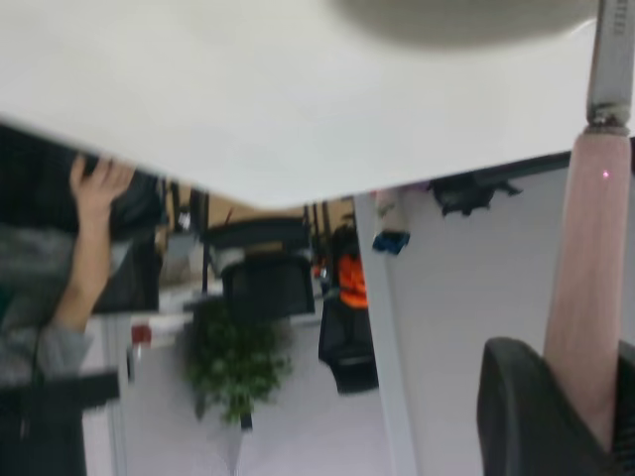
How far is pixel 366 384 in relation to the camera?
3.515m

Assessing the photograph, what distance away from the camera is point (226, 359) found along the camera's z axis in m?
5.047

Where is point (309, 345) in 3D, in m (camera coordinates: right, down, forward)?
(-0.120, 0.793, 4.778)

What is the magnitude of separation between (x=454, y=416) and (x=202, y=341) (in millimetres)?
3847

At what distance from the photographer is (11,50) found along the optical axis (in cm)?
26.0

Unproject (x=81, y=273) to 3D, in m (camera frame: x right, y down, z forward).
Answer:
(-0.434, 0.050, 1.096)

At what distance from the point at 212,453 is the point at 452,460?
3.795 meters

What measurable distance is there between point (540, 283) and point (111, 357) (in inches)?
51.93

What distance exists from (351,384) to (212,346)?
1882 millimetres

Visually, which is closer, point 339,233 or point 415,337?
point 415,337

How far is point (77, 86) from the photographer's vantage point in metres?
0.302

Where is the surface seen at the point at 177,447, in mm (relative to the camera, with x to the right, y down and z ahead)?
(-1079, 1490, 4493)

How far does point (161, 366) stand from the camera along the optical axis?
4.382 meters

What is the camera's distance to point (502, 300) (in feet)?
4.724

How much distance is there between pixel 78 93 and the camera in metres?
0.309

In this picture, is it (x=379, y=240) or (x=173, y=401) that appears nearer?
(x=379, y=240)

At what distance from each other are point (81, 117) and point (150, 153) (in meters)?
0.074

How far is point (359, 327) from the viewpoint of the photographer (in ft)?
11.249

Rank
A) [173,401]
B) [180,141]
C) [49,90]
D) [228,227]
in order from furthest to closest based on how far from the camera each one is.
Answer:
[173,401]
[228,227]
[180,141]
[49,90]

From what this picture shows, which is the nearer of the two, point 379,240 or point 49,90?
point 49,90

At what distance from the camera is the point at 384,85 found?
353mm

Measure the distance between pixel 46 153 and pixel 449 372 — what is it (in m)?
1.027

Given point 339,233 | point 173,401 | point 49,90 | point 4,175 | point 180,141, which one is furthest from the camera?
point 173,401
